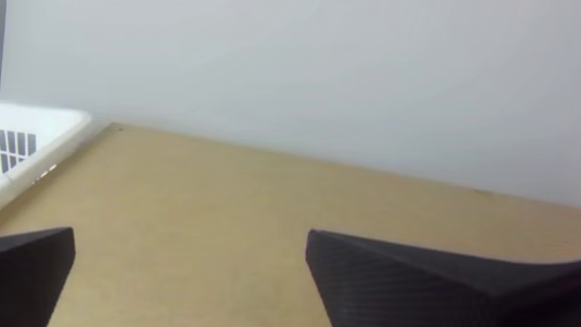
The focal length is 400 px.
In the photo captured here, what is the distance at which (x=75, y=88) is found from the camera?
735 millimetres

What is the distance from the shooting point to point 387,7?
67.9 centimetres

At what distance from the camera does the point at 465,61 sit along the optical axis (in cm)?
71.3

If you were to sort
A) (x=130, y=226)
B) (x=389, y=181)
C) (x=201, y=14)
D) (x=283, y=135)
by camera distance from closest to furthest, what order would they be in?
(x=130, y=226), (x=389, y=181), (x=201, y=14), (x=283, y=135)

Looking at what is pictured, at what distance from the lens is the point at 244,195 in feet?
1.36

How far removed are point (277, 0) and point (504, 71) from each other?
48.2cm

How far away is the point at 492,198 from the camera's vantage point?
1.839 ft

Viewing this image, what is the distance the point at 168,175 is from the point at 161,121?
1.253 feet

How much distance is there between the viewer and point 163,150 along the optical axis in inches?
18.59

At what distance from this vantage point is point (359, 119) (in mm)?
758

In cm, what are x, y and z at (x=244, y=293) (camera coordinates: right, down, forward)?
(-3.0, 9.4, 27.8)

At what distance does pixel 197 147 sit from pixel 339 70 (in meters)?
0.34

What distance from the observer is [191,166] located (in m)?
0.45

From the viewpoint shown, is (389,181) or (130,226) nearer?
(130,226)

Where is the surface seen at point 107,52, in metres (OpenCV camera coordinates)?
(-0.359, -0.224, 0.709)

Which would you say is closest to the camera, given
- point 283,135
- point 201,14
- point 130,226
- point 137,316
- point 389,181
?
point 137,316

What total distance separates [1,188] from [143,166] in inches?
6.63

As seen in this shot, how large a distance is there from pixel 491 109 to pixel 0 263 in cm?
84.9

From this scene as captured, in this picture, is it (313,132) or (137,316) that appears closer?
(137,316)

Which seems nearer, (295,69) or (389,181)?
(389,181)

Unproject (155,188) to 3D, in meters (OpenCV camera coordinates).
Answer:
(-0.135, 0.026, 0.383)

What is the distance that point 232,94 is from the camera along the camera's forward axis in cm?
74.3

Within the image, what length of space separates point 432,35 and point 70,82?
2.427 feet
